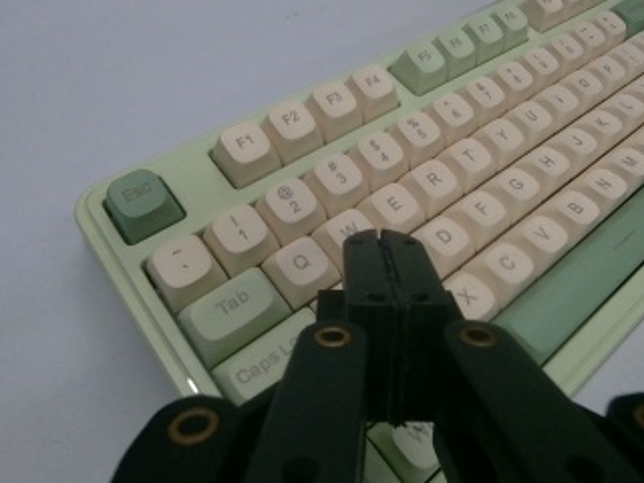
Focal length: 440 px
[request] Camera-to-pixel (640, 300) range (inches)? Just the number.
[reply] 5.5
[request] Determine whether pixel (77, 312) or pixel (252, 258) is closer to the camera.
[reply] pixel (252, 258)
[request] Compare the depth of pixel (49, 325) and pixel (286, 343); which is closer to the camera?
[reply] pixel (286, 343)
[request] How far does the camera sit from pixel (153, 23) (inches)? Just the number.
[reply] 9.6
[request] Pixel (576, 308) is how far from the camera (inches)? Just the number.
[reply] 5.1
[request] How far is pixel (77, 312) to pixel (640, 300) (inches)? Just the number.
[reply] 7.4
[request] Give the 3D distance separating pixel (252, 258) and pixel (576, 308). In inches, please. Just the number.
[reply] 3.9
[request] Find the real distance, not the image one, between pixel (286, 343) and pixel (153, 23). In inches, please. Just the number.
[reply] 8.4
